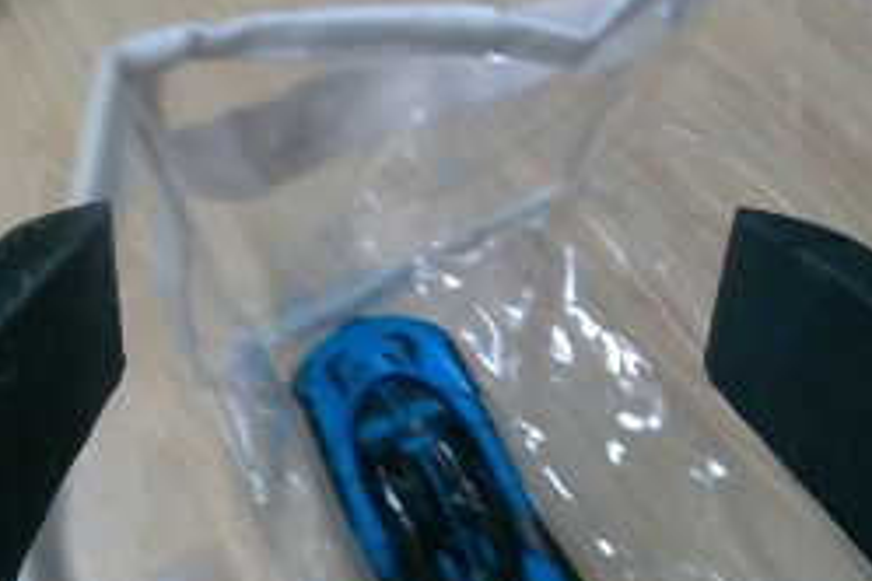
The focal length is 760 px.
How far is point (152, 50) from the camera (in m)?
0.139
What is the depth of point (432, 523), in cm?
26.4
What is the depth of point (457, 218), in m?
0.365
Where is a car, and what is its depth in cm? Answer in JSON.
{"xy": [457, 512], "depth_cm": 26.6}
